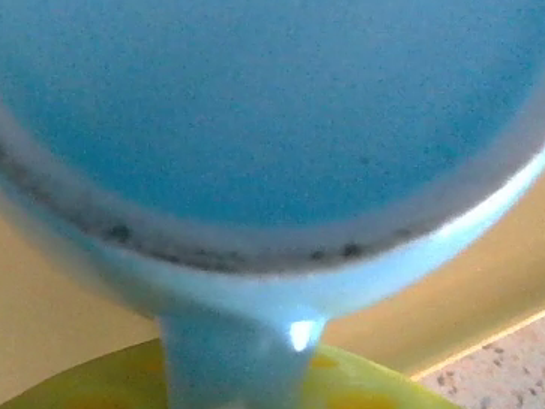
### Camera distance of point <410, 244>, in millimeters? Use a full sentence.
The distance between the camera and point <410, 244> comes out to 47 mm.

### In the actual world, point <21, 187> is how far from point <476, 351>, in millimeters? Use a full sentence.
Point <21, 187> and point <476, 351> sit about 145 mm from each other.

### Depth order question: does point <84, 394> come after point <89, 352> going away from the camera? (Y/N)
N

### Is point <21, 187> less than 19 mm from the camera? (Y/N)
N

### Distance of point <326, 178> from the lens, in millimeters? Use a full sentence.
In this image, the depth of point <326, 178> is roughly 47 mm.

